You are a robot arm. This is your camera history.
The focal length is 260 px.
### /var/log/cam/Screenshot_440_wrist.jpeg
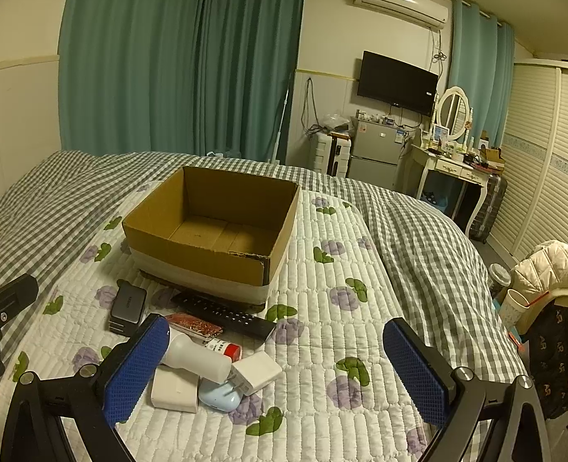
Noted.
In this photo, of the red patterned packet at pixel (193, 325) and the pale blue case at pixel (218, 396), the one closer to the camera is the pale blue case.
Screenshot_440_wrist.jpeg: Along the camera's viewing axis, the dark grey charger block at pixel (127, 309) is 10.8 inches out.
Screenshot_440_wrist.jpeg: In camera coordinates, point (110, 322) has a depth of 10.2 inches.
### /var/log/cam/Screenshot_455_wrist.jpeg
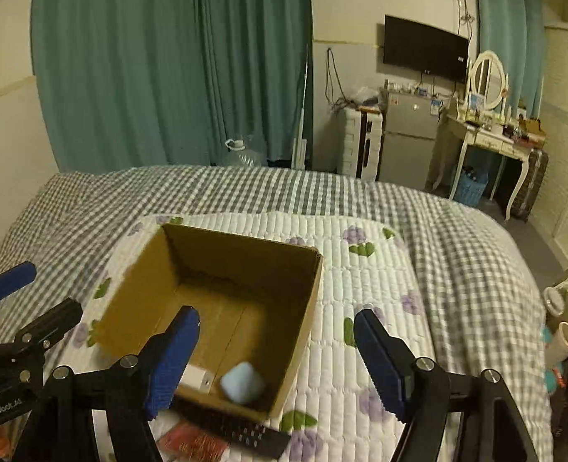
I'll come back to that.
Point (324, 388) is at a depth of 10.3 inches.
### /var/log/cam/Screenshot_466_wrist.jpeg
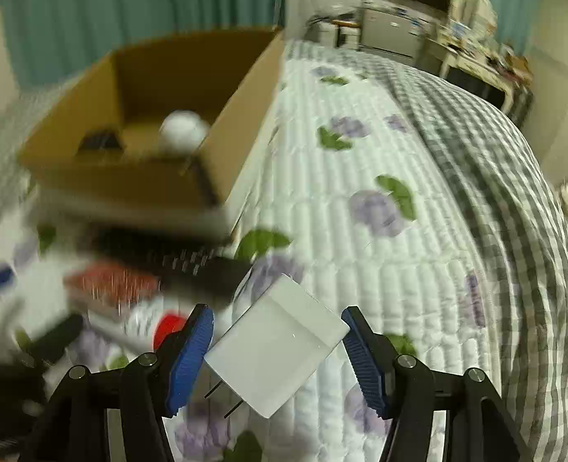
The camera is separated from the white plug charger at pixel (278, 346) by 3.6 inches.
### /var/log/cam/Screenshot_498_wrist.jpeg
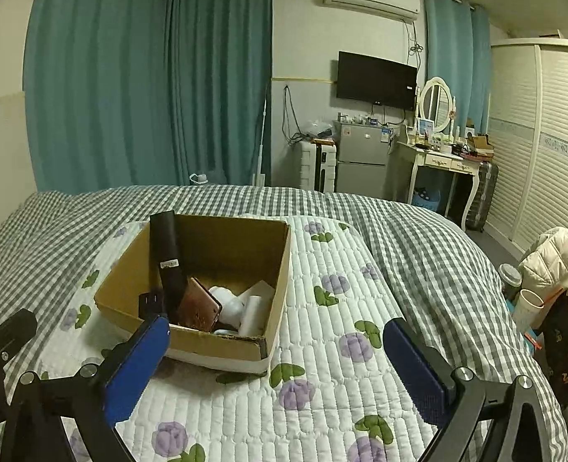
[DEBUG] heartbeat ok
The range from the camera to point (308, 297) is 15.0 inches.
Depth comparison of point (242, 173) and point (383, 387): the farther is point (242, 173).
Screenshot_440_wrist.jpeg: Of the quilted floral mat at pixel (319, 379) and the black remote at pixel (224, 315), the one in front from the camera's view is the quilted floral mat.
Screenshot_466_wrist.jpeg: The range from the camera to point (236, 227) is 8.3 inches.
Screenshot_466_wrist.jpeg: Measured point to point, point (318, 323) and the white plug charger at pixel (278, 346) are 0.7 inches apart.
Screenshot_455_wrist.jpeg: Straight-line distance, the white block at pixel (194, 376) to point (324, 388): 6.1 inches.
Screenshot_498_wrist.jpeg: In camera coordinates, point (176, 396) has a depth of 9.5 inches.
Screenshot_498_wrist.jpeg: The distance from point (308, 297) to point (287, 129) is 78.8 inches.
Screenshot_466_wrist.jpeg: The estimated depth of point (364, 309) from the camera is 6.2 inches.
